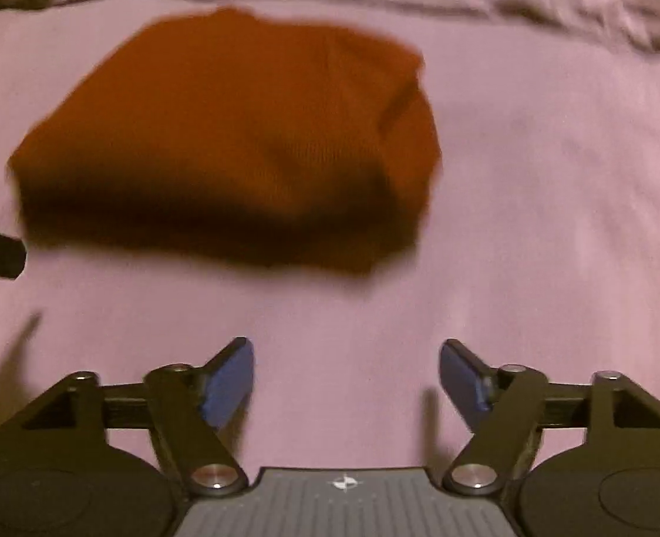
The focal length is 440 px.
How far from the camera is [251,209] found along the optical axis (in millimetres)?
194

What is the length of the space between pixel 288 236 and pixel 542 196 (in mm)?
169

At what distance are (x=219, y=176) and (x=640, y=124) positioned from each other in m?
0.39

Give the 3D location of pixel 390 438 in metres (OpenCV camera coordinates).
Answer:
(0.024, 0.068, 0.166)

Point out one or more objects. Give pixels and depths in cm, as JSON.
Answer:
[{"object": "garment", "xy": [233, 136], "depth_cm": 20.5}]

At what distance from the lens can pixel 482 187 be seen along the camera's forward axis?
0.863 feet

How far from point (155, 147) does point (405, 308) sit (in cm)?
14.3

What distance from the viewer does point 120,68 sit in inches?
9.93

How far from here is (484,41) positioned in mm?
416

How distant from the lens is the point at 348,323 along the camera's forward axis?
198 mm

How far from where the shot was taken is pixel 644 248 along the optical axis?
235mm

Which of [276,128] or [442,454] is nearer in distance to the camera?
[442,454]

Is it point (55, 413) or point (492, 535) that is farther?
point (55, 413)

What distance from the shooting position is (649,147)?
12.09 inches

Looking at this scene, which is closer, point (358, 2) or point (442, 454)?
point (442, 454)

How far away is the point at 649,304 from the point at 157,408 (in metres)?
0.26

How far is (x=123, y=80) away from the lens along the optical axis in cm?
24.0

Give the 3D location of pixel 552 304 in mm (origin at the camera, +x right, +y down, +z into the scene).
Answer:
(115, 20, 207)
